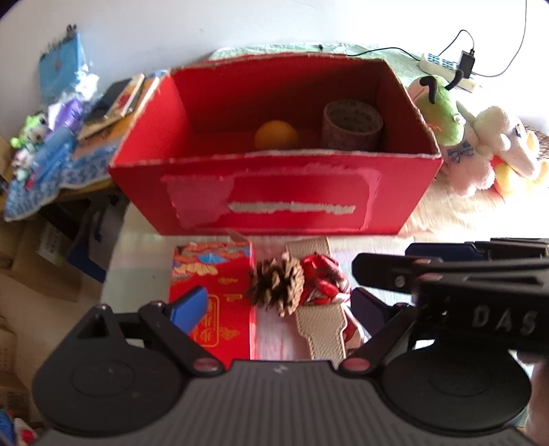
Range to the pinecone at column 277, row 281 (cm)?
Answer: Roughly 20 centimetres from the viewpoint.
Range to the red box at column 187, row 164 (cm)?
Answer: Roughly 18 centimetres from the viewpoint.
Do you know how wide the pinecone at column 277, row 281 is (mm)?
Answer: Maybe 46 millimetres.
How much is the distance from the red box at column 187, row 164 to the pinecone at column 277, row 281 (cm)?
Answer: Estimated: 11 centimetres.
